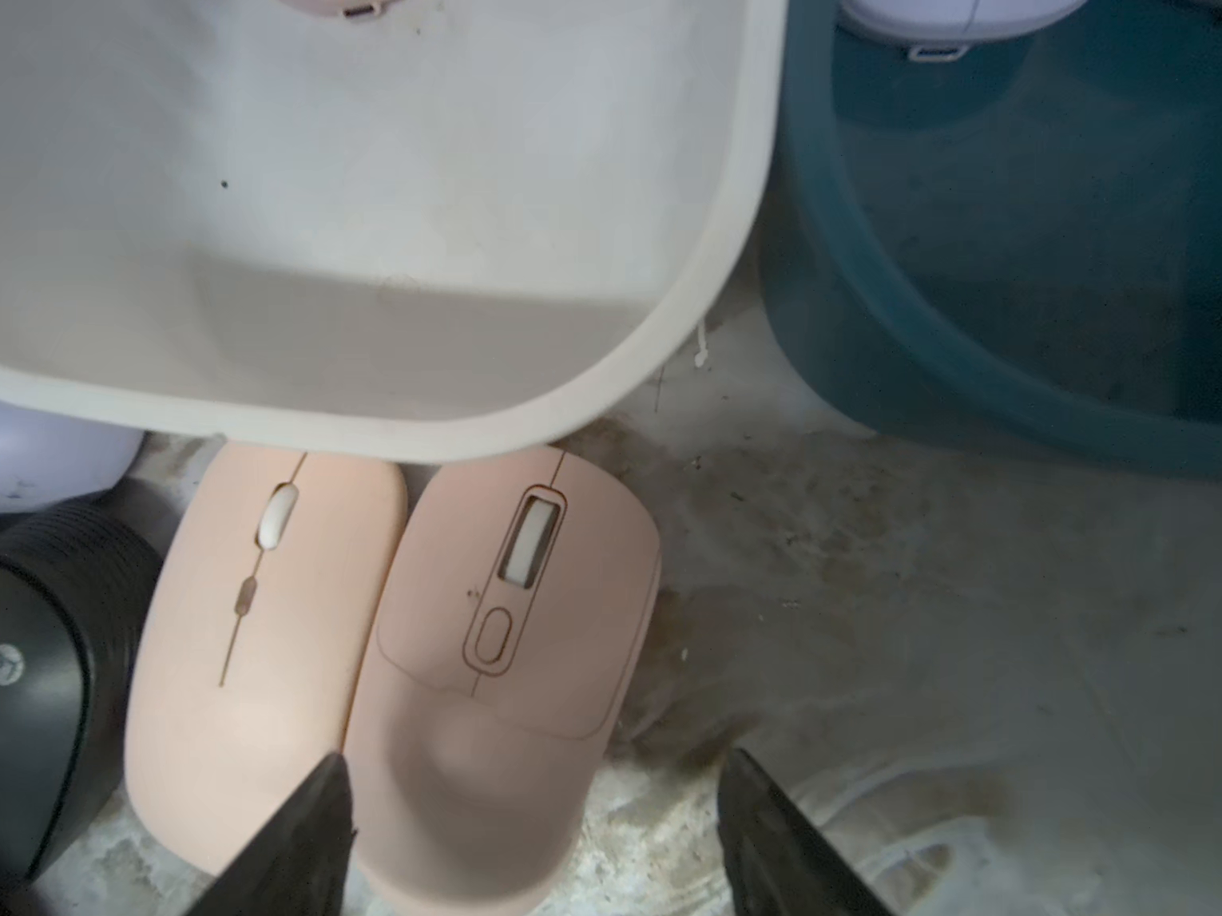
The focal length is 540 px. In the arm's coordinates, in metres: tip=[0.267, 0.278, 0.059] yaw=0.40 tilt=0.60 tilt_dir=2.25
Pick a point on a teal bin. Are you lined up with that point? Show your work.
Teal bin: pixel (1041, 214)
Where the gripper would land if lowered straight down: (549, 761)
Gap right in the image ~ 0.110 m
Gap up in the image ~ 0.111 m
Image right, in the arm's axes = (cos(yaw), sin(yaw)) = (cos(0.40), sin(0.40)) = (0.921, 0.389)
Image up, in the arm's axes = (-sin(yaw), cos(yaw)) = (-0.389, 0.921)
Move = gap right * image right + gap up * image up = 0.110 * (0.921, 0.389) + 0.111 * (-0.389, 0.921) = (0.058, 0.145) m
New position = tip + move = (0.267, 0.278) + (0.058, 0.145) = (0.325, 0.423) m
Length of the move = sqrt(0.058**2 + 0.145**2) = 0.156 m
Lined up (within 0.02 m)? 0.156 >= 0.02, so no
